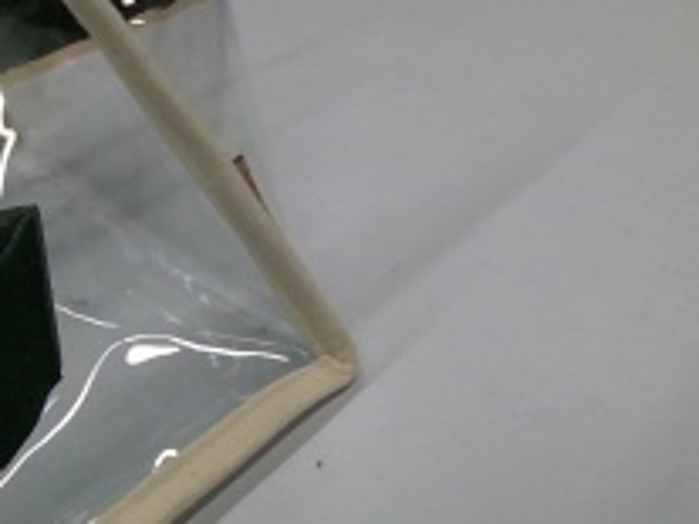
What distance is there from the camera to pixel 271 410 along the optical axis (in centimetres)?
17.4

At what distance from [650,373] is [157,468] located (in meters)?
0.118

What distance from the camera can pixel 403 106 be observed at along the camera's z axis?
306mm

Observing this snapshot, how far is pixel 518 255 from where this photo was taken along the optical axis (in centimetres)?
21.6

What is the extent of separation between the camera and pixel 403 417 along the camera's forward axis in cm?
17.4

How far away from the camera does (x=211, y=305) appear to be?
219 mm

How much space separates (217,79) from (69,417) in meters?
0.207

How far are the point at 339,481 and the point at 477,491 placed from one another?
0.099 ft

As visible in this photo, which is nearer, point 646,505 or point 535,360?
point 646,505

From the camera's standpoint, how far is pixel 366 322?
0.203 metres

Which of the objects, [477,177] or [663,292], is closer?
[663,292]

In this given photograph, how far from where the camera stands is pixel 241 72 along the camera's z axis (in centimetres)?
35.8

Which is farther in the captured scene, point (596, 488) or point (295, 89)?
point (295, 89)

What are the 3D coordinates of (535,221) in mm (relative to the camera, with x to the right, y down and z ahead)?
(58, -13, 227)

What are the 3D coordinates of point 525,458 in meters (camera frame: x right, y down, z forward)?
(0.038, 0.042, 0.160)

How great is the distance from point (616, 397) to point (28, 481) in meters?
0.139

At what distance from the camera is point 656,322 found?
7.31 inches
